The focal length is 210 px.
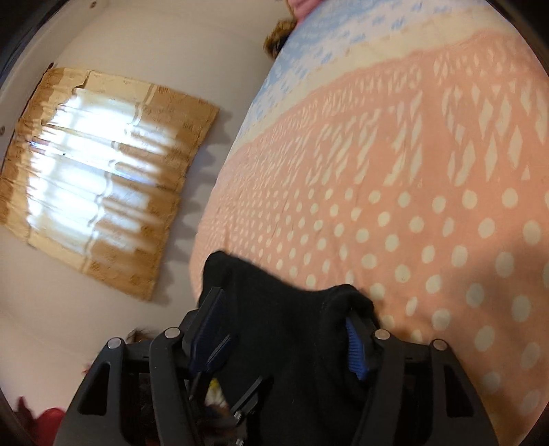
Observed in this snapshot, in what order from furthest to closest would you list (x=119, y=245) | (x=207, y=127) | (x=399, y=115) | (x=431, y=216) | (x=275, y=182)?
(x=207, y=127), (x=119, y=245), (x=275, y=182), (x=399, y=115), (x=431, y=216)

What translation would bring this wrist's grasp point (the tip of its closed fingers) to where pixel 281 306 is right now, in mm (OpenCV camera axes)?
(3, 21, 42)

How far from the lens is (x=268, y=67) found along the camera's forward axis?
146.5cm

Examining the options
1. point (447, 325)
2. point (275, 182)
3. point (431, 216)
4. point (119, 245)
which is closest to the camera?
point (447, 325)

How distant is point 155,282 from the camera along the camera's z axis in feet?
4.47

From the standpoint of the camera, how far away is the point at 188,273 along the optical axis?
1.51 meters

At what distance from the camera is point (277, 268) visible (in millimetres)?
206

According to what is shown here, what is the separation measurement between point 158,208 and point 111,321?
1.01 meters

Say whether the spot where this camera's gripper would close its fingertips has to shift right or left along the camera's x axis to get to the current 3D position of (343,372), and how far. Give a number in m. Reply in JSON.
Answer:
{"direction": "right", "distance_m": 0.035}

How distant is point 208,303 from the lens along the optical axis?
9.4cm

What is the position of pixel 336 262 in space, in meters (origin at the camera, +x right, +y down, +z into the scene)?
(0.042, 0.017, 0.145)

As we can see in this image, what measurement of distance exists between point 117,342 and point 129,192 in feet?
4.95

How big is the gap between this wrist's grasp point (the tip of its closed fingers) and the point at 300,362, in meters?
0.06

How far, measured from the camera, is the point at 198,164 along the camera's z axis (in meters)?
1.43

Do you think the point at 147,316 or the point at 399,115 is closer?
the point at 399,115

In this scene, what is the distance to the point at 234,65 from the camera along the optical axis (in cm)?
134.3

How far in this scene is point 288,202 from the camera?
9.02 inches

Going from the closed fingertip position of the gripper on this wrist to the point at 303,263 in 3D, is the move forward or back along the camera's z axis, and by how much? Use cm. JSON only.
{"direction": "forward", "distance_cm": 4.5}

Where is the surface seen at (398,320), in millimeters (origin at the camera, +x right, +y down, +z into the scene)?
(61, 42, 88)

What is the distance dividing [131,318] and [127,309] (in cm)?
8.4

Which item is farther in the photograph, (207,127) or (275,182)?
(207,127)

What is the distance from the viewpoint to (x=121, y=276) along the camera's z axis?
122.8 cm

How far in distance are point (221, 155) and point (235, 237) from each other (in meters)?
1.36

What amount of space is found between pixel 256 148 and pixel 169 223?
1178 millimetres

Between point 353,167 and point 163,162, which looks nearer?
point 353,167

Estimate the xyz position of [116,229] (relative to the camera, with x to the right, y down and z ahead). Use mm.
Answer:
(-1118, -60, 1175)

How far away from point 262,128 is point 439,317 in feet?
1.53
